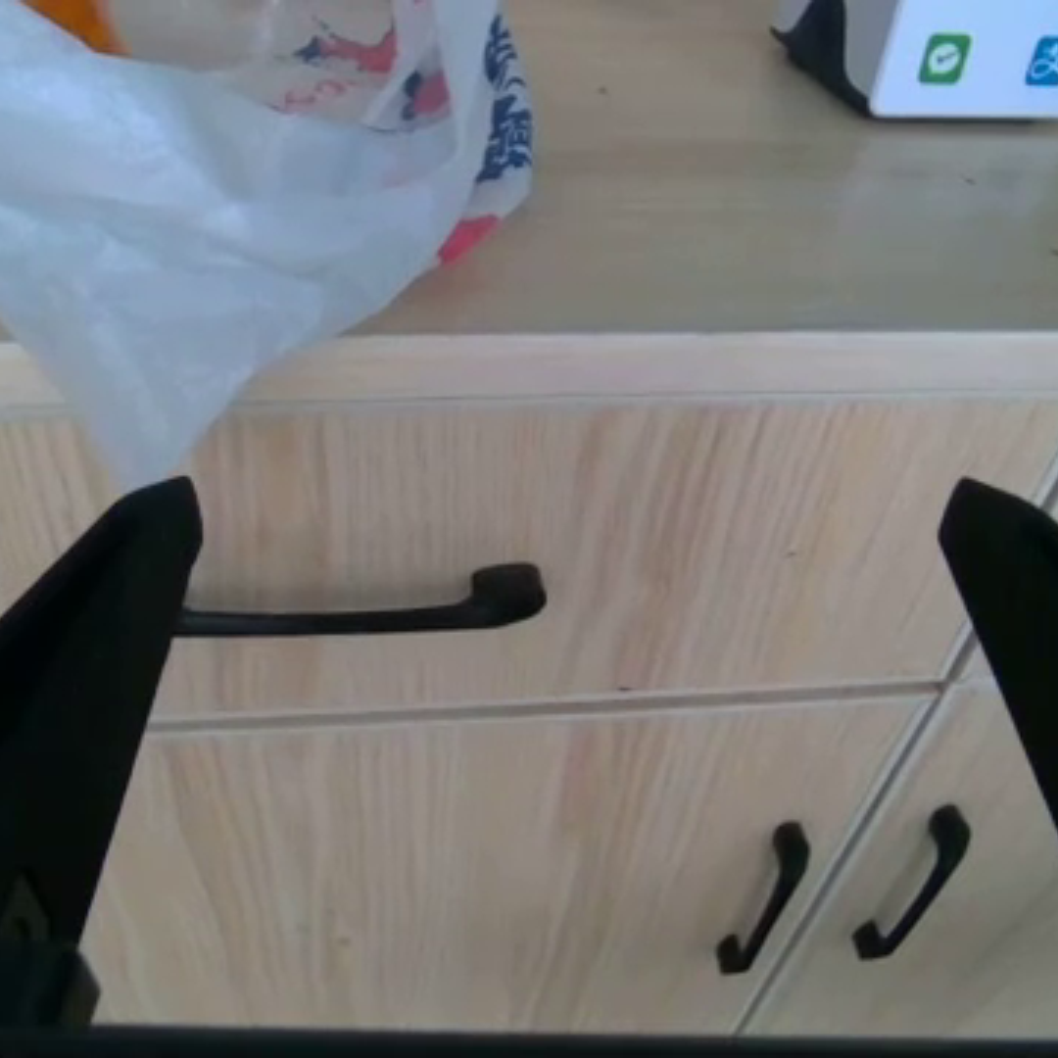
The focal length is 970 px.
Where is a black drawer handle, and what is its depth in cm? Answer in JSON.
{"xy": [354, 612], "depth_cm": 26.3}
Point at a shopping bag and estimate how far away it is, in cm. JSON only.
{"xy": [72, 177], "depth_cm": 16.4}
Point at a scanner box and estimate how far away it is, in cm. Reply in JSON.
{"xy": [950, 54], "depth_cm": 34.8}
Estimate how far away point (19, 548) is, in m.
0.251
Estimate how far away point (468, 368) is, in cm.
22.2
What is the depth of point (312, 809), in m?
0.349
